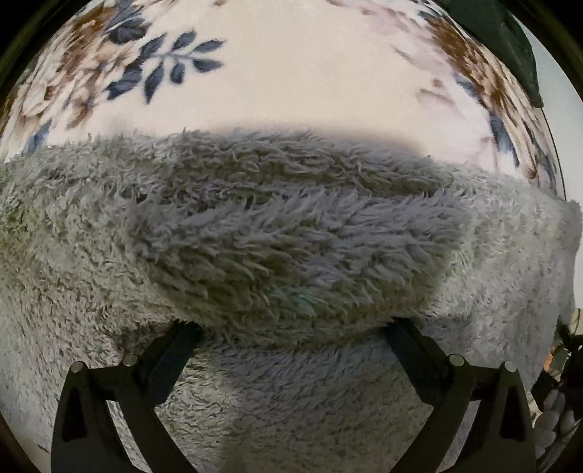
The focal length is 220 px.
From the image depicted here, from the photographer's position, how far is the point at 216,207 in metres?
0.082

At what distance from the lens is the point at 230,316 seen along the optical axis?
0.088 metres

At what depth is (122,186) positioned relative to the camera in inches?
3.06

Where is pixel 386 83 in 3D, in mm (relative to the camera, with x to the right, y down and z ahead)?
(48, -84, 84)

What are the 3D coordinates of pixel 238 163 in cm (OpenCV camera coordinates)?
(-2.1, -3.2, 8.2)

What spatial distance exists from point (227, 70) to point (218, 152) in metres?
0.044

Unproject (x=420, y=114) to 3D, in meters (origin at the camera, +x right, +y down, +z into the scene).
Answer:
(0.067, -0.069, 0.086)

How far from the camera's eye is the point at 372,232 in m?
0.086

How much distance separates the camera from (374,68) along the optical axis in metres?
0.083

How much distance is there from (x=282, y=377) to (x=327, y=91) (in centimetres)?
13.4

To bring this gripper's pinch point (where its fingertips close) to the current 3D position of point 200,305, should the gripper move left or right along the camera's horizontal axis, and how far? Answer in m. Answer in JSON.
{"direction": "left", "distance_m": 0.038}

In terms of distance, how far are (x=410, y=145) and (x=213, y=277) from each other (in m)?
0.106

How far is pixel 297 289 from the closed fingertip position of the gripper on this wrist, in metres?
0.048

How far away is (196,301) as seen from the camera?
8.5 cm

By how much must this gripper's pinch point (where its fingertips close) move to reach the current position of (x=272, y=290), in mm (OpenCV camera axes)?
(-8, -17, -44)

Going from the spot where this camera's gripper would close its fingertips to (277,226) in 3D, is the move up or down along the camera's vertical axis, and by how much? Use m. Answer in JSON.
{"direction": "up", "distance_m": 0.042}

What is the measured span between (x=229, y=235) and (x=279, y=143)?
0.041 metres

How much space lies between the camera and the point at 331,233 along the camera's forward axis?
0.085 m

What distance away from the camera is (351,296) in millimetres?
88

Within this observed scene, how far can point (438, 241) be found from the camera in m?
0.088

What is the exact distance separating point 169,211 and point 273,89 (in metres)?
0.069

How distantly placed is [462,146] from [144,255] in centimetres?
17.3
